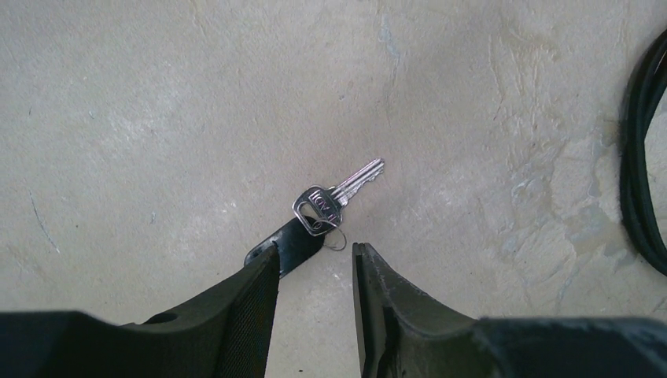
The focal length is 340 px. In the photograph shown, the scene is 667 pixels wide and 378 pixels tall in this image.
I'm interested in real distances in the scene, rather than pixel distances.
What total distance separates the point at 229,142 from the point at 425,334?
0.493ft

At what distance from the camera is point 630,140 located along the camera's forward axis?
0.552 ft

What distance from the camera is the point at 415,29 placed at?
16.3 centimetres

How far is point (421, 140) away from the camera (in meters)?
0.174

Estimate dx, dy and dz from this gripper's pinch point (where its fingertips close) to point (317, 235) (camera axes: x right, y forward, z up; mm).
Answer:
(-3, 33, 1)

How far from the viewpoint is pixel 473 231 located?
18.5cm

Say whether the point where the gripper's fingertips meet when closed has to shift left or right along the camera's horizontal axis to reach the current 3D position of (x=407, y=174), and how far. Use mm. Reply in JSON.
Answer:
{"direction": "right", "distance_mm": 44}

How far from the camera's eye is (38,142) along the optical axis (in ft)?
0.555

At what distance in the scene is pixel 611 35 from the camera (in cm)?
16.7

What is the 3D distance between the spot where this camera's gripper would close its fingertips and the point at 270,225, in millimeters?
44

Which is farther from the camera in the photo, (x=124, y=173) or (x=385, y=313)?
(x=124, y=173)

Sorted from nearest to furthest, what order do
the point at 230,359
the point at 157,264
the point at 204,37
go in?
the point at 230,359, the point at 204,37, the point at 157,264

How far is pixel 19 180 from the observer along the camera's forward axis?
173 millimetres

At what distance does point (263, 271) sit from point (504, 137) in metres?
0.140

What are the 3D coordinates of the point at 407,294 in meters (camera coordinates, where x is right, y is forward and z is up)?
(0.018, 0.091, -0.027)

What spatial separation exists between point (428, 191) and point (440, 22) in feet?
0.275

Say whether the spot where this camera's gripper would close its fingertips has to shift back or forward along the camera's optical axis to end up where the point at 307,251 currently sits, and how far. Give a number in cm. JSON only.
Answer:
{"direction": "forward", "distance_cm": 3.4}

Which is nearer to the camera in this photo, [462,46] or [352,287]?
[462,46]

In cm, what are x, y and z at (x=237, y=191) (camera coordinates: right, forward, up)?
(-5.3, 17.7, 0.0)

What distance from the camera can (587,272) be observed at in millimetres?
192

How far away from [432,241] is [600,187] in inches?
3.78

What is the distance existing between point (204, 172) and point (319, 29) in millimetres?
92

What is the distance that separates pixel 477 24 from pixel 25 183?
0.242 metres

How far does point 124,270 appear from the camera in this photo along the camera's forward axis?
18.4cm

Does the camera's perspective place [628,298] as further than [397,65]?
Yes

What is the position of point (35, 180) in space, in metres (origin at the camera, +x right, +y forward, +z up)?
(-0.157, 0.173, 0.006)

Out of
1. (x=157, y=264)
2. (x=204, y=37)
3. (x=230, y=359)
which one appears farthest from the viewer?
(x=157, y=264)
